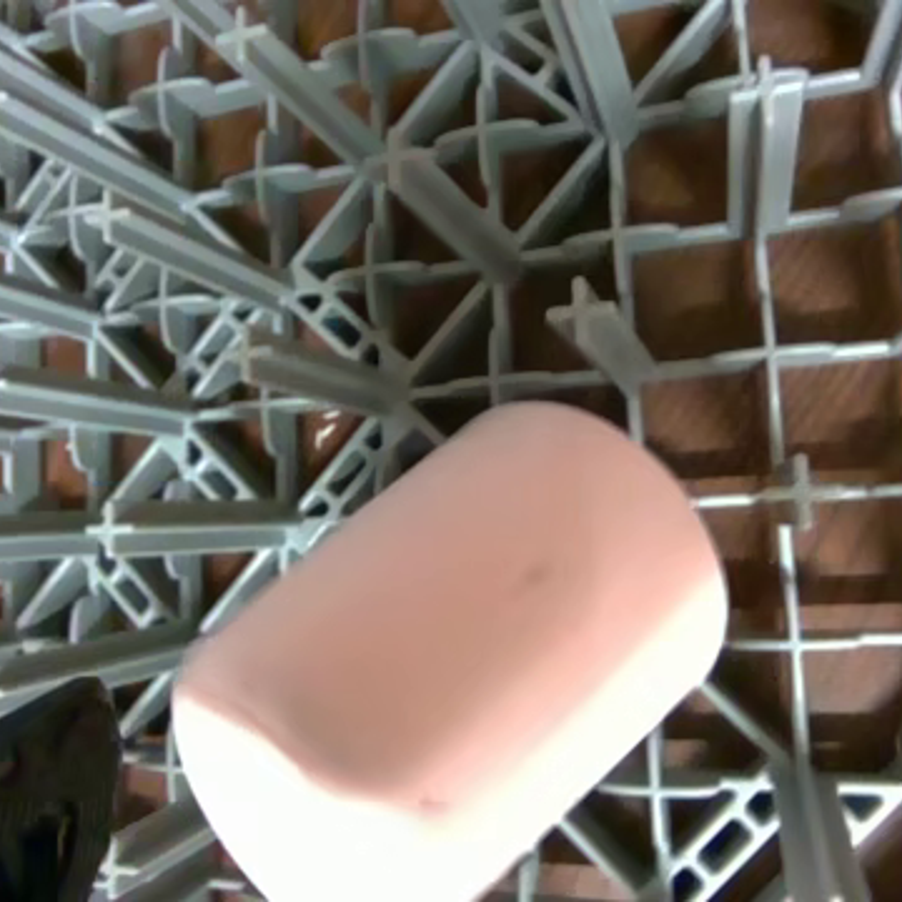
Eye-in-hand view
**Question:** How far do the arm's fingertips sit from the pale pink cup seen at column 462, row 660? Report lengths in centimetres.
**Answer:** ~3.4 cm

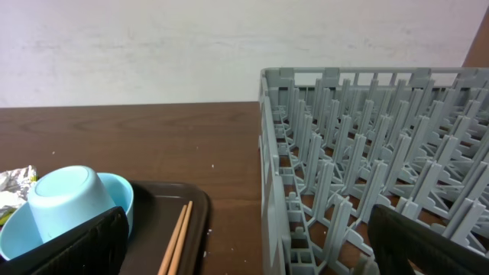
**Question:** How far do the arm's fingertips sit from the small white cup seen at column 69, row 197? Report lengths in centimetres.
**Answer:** ~20.2 cm

